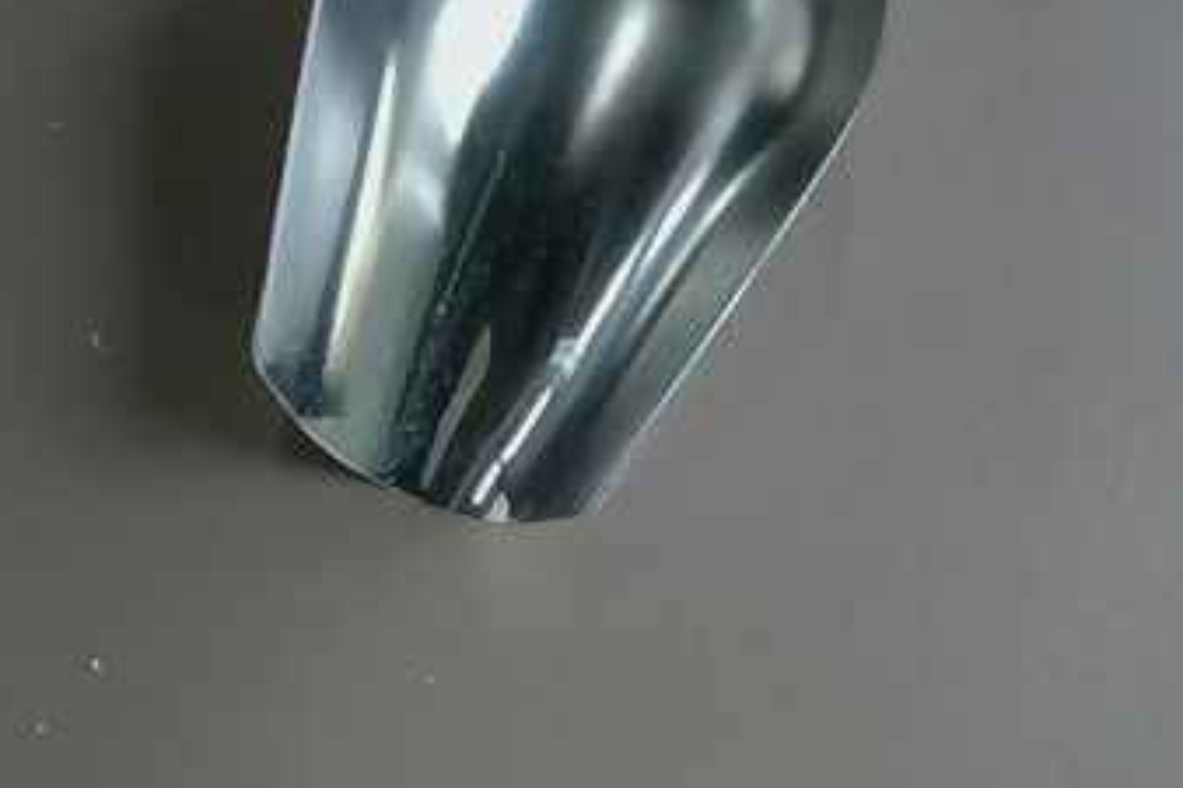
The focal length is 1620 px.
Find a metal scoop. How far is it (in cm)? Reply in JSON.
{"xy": [596, 33], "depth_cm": 30.2}
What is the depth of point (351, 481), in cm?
32.1
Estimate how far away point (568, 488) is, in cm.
30.3
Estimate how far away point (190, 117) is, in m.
0.320
